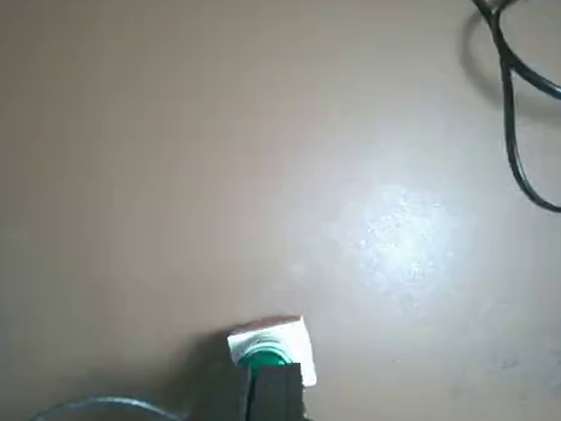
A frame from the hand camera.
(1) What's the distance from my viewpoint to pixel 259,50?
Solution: Somewhere near 271 mm.
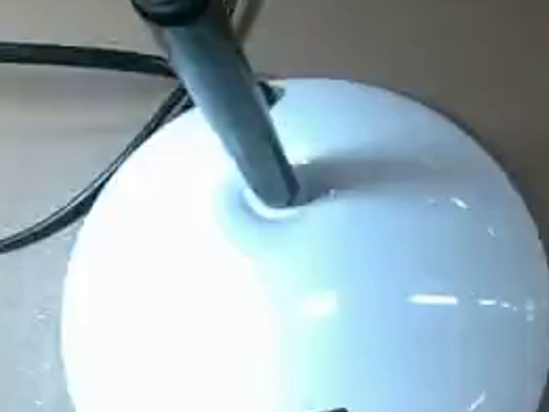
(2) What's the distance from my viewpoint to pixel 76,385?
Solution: Somewhere near 240 mm.
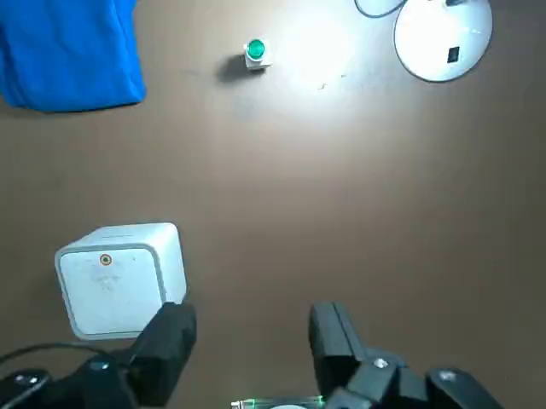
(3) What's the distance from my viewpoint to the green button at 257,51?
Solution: Somewhere near 427 mm.
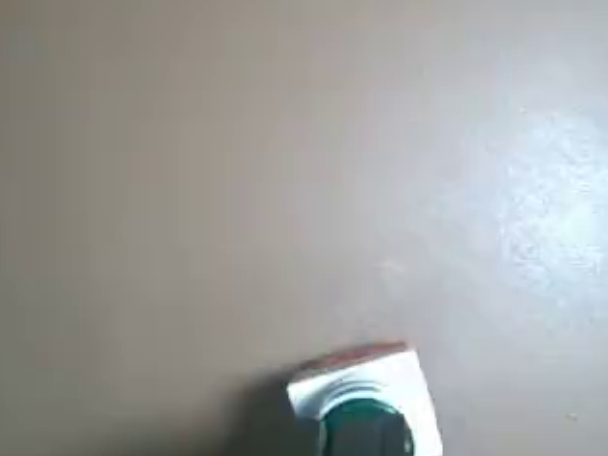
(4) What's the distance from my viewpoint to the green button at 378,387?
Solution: Somewhere near 203 mm.
